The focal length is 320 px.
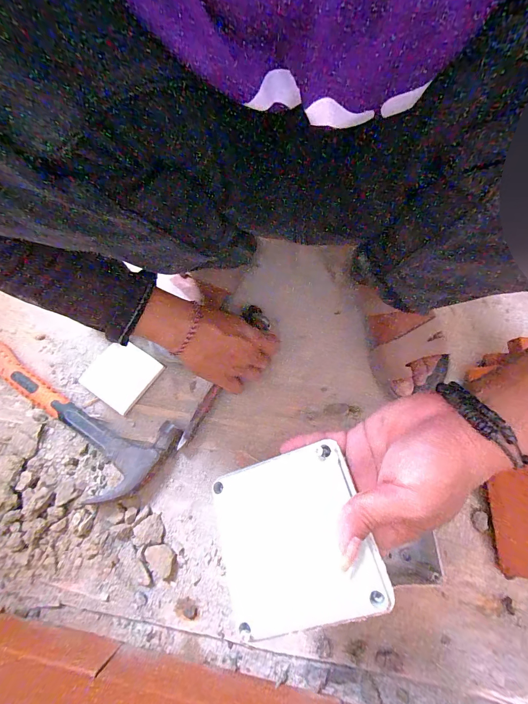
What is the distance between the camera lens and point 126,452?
15.04 inches

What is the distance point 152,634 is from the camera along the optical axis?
344mm

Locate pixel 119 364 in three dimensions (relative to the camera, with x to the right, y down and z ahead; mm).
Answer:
(-204, 17, 446)

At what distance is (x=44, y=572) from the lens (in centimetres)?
35.5

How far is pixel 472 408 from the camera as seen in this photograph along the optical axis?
192 mm

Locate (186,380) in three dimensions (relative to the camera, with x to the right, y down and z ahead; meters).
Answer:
(-0.109, 0.040, 0.443)

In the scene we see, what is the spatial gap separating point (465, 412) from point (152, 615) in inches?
14.97

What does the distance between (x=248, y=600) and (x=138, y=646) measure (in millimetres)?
235

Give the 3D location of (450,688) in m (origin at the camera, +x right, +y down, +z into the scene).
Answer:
(0.182, 0.329, 0.309)

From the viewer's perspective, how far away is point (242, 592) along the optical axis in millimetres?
214

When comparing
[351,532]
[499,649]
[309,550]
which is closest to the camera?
[351,532]

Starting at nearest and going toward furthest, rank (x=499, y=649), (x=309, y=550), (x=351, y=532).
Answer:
(x=351, y=532), (x=309, y=550), (x=499, y=649)

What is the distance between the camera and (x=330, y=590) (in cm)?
19.7

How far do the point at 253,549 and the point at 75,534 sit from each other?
0.865 ft

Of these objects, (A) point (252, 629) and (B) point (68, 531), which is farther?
(B) point (68, 531)

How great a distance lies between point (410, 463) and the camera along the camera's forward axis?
18.9 centimetres

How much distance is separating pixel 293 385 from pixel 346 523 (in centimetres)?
26.4

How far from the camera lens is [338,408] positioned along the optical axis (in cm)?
42.7

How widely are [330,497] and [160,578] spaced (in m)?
0.261

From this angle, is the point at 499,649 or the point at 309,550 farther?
the point at 499,649

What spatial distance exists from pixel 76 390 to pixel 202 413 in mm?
192

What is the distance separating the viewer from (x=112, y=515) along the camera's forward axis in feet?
1.225

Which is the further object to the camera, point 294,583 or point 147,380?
point 147,380
